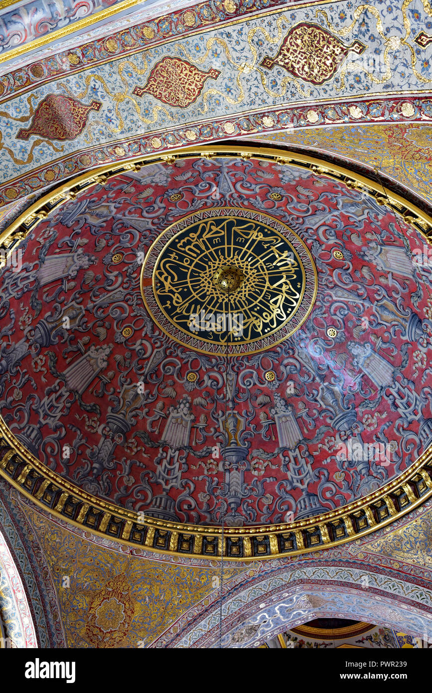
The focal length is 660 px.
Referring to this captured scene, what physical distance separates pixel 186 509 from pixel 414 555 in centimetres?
319

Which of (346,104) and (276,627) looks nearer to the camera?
(346,104)

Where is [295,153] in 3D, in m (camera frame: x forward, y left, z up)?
(5.83, -0.70, 1.70)

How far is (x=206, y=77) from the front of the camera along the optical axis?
479cm

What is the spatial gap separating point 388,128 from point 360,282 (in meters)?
3.87

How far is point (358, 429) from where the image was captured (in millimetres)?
9359

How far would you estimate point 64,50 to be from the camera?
14.7 ft

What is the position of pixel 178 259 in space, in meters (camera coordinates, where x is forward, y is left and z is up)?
(8.94, 0.51, 1.18)

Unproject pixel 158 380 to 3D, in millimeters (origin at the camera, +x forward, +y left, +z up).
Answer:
(9758, 854, -504)

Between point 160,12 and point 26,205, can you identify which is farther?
point 26,205

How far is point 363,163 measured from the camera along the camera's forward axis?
572 centimetres

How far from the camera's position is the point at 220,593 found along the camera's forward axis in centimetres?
885

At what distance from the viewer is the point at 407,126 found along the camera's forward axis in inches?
198

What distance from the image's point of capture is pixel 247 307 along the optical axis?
9.41 metres

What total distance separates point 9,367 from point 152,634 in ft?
13.1

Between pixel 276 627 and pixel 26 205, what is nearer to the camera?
pixel 26 205

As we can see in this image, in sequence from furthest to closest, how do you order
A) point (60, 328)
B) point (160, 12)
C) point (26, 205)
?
point (60, 328), point (26, 205), point (160, 12)

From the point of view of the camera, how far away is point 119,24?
4328 millimetres

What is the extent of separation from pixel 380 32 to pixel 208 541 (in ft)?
22.8

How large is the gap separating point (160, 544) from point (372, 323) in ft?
13.8

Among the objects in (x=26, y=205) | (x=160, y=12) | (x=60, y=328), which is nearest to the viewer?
(x=160, y=12)

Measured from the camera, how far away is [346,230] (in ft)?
27.3

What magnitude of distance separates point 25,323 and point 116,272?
1.40 meters
